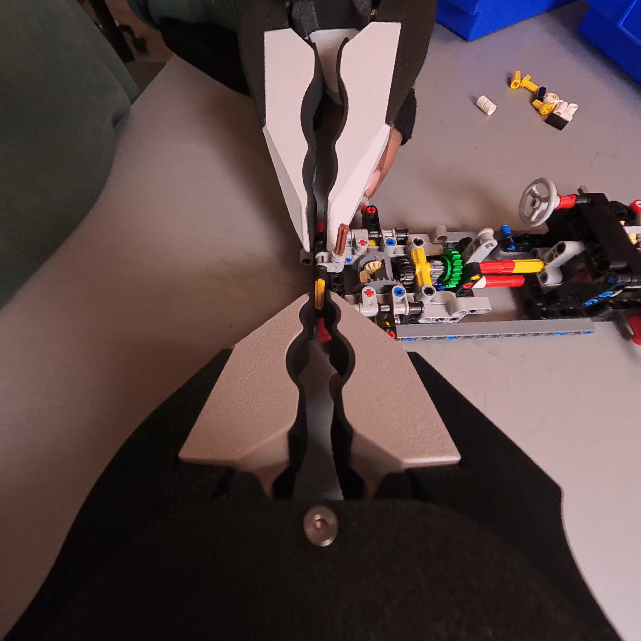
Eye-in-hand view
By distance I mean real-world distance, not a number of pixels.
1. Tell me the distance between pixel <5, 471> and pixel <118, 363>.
around 7 centimetres
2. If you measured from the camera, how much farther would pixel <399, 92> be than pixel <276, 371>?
around 4 centimetres
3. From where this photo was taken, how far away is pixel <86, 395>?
around 16 centimetres
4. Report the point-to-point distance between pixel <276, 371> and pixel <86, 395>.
around 13 centimetres
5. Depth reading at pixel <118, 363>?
around 16 centimetres
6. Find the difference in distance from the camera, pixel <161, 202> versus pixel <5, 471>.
around 7 centimetres
